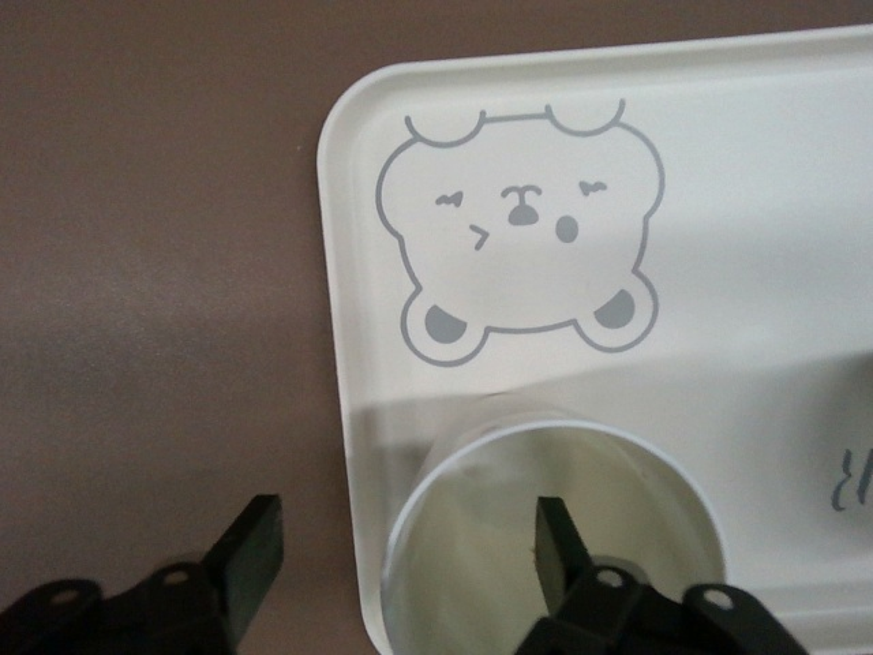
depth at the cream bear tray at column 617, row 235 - 0.19 metres
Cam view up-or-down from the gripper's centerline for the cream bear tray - up
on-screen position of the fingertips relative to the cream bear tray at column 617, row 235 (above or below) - below
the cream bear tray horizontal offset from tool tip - 0.07 metres to the right
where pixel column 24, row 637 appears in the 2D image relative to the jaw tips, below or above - below
